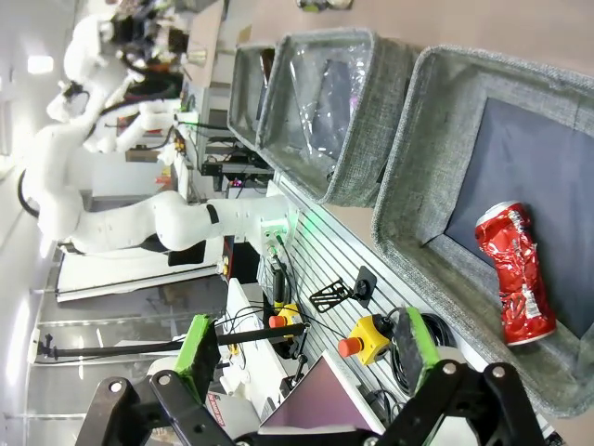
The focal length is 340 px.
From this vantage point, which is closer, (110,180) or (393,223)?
(393,223)

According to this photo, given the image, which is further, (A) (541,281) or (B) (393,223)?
(B) (393,223)

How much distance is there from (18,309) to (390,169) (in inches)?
150.00

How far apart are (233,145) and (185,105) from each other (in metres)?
0.519

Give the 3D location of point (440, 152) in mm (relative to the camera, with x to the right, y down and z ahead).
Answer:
(159, -85, 347)

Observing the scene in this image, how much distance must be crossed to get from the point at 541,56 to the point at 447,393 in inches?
13.00

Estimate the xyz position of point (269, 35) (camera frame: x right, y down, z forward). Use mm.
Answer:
(-73, -508, 785)

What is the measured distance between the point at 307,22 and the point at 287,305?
768 millimetres

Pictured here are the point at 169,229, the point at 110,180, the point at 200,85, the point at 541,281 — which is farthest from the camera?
the point at 110,180

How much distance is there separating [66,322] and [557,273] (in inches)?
149.84

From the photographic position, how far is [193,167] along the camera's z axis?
2519mm

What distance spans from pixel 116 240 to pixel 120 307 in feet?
9.864

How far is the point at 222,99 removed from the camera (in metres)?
2.312

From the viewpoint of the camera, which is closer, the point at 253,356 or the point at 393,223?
the point at 393,223

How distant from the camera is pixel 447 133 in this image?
1.099ft

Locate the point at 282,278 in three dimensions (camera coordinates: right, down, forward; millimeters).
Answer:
(-46, 152, 1044)

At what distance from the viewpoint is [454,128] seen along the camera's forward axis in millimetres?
328

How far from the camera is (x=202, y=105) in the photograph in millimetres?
2116

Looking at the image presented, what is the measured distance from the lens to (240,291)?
47.73 inches

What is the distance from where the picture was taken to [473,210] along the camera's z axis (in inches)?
12.87

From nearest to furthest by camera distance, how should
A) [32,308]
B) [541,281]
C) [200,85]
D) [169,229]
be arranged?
[541,281]
[169,229]
[200,85]
[32,308]

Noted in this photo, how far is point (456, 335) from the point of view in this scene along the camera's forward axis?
0.503 metres

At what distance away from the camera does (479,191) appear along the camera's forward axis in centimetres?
31.8
